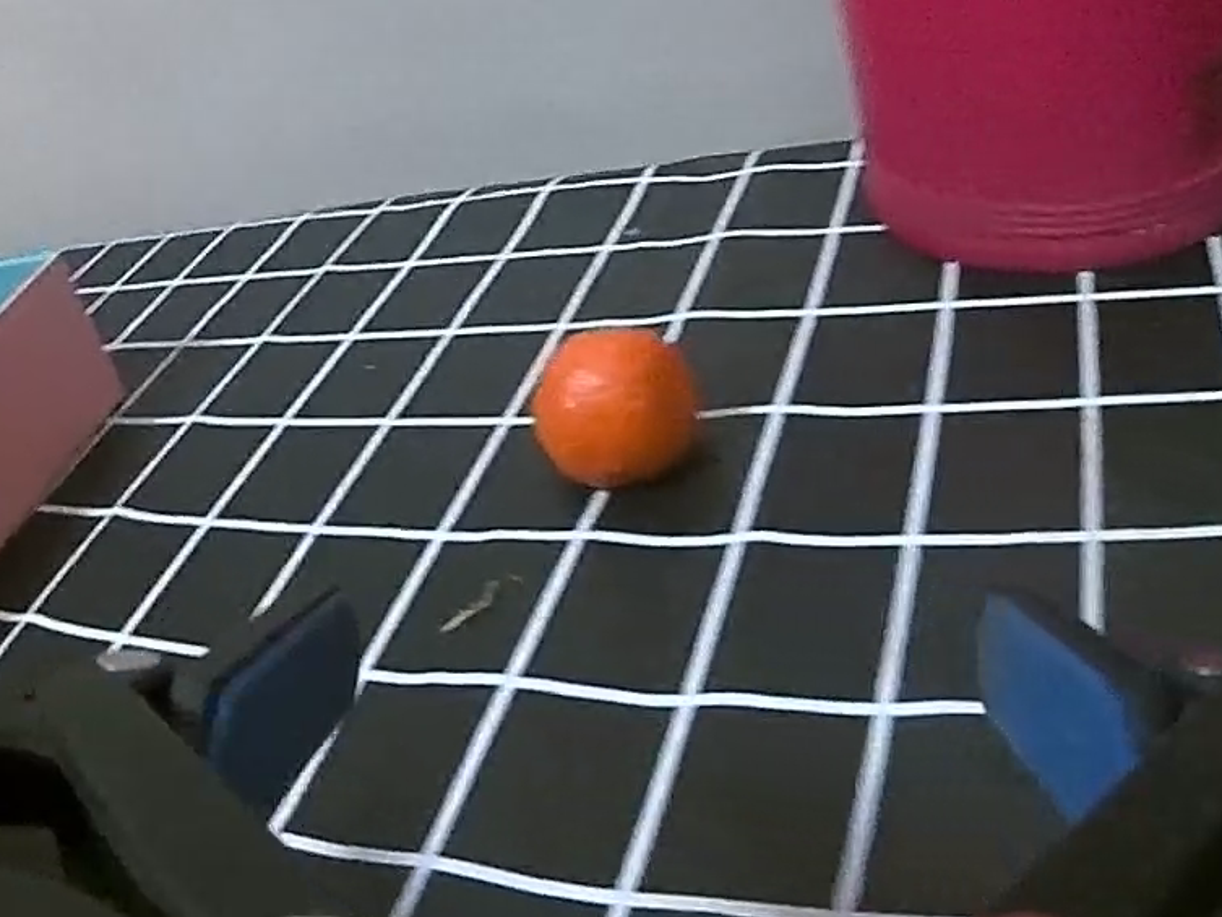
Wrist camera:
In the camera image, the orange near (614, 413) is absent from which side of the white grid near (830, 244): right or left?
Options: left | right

right

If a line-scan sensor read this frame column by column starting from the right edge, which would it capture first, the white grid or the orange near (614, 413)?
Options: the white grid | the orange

the white grid

